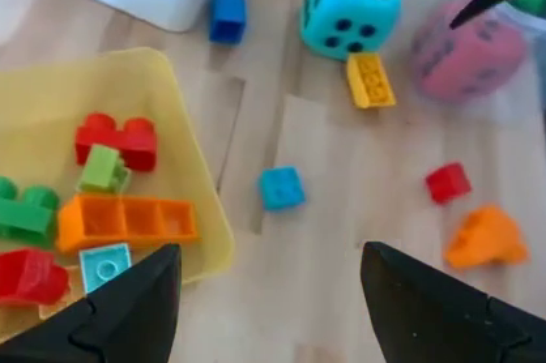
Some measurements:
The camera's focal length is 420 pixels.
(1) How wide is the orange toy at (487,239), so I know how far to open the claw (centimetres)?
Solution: 5.8 centimeters
